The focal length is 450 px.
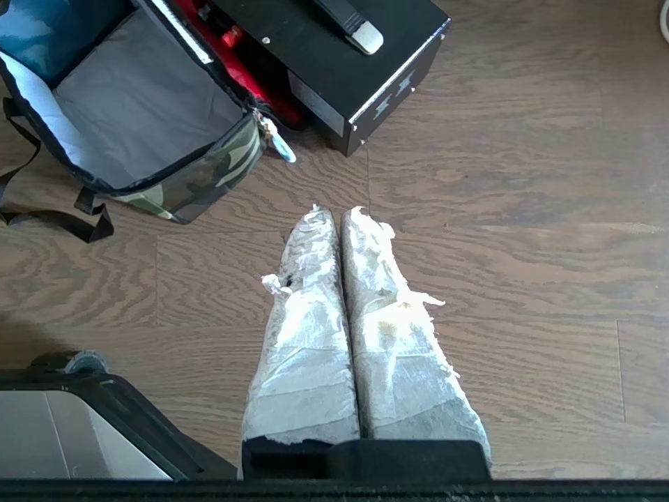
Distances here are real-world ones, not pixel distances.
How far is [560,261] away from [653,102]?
0.249 m

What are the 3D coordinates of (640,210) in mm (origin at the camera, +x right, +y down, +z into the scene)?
(401, -53, 622)

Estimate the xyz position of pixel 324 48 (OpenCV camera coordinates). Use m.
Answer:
(-0.012, -0.221, 0.491)

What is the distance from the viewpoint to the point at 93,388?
364 mm

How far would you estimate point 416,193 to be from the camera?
619 millimetres

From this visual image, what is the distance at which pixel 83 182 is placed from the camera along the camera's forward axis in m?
0.461

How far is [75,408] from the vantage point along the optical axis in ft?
1.141

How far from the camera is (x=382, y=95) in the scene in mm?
503

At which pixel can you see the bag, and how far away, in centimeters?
[198,175], 48.8 centimeters

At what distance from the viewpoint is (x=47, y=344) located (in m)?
0.598

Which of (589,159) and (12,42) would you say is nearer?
(12,42)

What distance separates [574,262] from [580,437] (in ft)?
0.738

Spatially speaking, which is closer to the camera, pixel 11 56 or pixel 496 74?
pixel 11 56

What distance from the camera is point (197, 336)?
601mm

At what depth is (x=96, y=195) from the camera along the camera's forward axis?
1.616ft

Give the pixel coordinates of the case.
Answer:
(338, 63)

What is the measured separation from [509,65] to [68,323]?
70.9cm

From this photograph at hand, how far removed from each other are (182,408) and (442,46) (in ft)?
2.010
